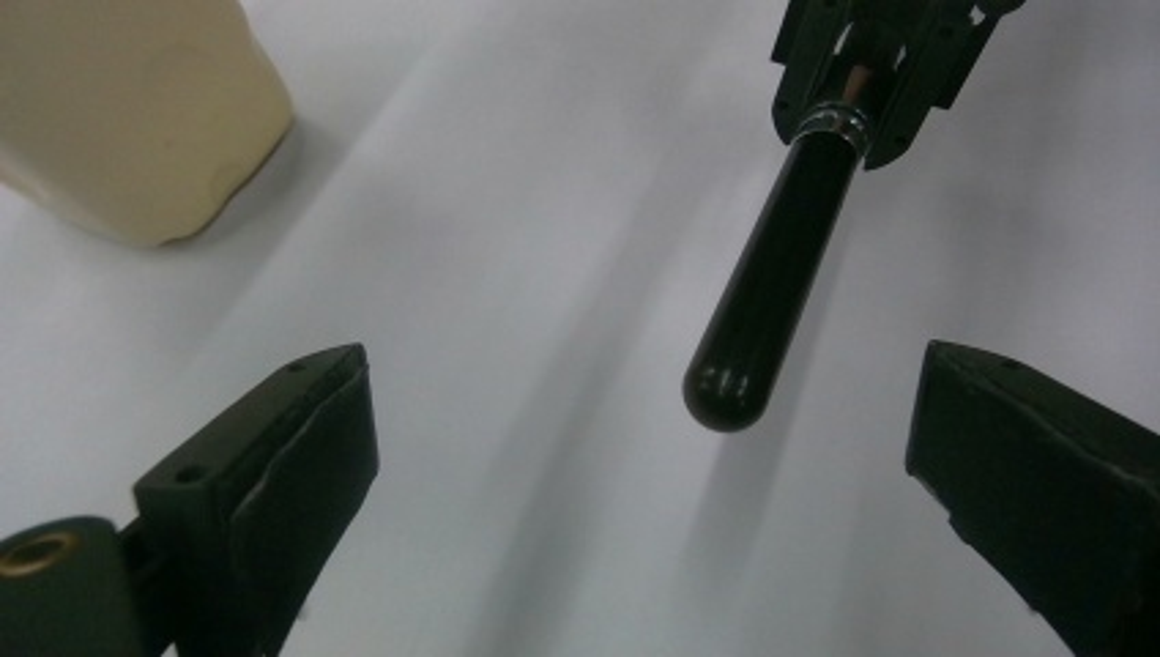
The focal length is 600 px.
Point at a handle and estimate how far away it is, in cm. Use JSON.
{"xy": [734, 365], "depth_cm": 11.3}
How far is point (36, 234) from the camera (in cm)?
21.1
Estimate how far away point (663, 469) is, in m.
0.17
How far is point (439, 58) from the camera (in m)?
0.25
